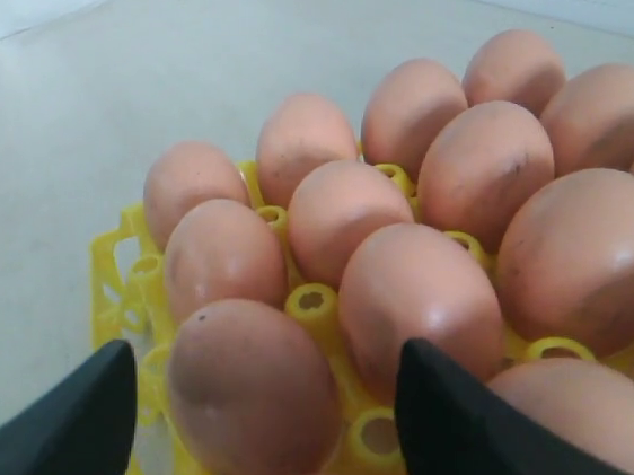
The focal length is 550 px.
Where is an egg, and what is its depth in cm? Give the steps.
Pixel: (253, 393)
Edge pixels: (175, 422), (327, 362)
Apparent span = √((327 − 175)² + (422 − 362)²) = 163 px
Physical span ≈ 3.9 cm
Distance = focal length × physical span ÷ apparent span = 550 × 3.9 ÷ 163 = 13.2 cm
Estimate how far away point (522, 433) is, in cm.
8.0
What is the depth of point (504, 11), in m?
0.438
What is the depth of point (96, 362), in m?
0.103
